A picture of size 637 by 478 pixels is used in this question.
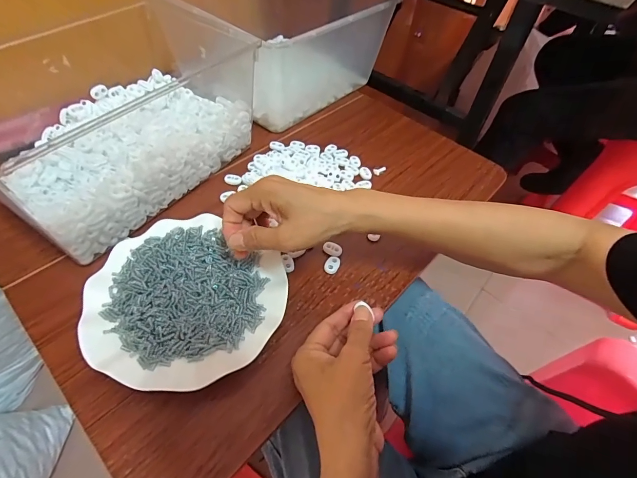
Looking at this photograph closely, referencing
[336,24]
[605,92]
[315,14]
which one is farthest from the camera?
[605,92]

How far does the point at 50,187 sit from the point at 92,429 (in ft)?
0.935

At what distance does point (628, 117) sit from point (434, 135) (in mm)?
490

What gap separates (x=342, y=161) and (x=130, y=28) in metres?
0.393

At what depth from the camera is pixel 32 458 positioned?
607 millimetres

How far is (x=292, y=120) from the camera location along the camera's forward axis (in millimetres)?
543

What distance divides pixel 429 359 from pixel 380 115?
40.0 centimetres

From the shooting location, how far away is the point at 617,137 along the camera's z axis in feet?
2.479

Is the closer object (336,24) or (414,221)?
(414,221)

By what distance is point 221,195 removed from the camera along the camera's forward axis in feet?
1.448

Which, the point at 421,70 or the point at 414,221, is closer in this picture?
the point at 414,221

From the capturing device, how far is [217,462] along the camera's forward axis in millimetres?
272

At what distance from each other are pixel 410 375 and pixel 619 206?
45.19 inches

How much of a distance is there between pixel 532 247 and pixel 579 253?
0.040m

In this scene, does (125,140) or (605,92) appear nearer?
(125,140)

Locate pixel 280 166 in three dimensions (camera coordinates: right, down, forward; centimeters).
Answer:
(-5.2, -9.9, 47.5)

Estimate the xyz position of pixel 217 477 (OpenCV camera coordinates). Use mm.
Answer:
(-77, 181, 265)

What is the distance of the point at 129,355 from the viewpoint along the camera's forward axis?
0.987ft

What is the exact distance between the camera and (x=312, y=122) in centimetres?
55.7

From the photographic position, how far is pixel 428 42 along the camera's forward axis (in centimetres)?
140.6

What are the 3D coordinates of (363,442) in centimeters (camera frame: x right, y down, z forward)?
(3.0, 13.7, 23.5)

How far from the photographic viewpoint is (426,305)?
41.0cm

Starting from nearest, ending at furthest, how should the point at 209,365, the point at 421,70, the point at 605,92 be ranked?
the point at 209,365, the point at 605,92, the point at 421,70
